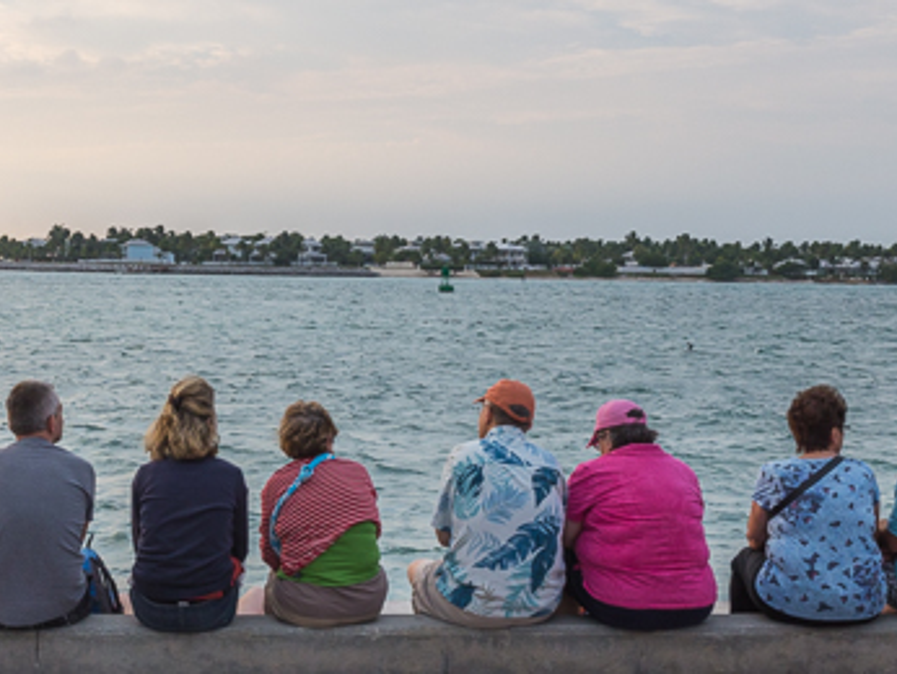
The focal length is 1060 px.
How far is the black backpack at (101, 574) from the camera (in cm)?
481.8
